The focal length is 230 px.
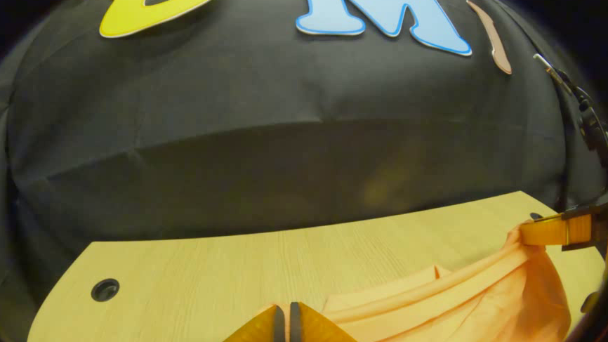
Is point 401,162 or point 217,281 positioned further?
point 401,162

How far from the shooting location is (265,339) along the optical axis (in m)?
0.082

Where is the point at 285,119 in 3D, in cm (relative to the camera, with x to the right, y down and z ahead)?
(-2.6, -8.8, 32.7)

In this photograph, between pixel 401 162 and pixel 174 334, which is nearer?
pixel 174 334

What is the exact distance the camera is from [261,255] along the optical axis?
0.290 m

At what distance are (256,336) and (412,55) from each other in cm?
47.3

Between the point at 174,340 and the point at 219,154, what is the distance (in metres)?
0.291

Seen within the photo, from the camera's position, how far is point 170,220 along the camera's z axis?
0.337m

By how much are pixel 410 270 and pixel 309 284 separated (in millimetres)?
136

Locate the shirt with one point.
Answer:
(468, 324)

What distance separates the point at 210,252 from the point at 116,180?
9.36 inches

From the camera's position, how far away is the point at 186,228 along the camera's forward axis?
1.135ft

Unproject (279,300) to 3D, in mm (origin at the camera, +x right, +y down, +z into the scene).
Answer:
(-25, 161, 208)

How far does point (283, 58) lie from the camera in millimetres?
317

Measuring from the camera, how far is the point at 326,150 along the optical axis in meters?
0.347

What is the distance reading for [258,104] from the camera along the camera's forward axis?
32.1cm

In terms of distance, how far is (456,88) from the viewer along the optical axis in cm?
35.4

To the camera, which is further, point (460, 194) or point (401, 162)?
point (460, 194)

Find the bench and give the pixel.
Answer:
[174, 274]
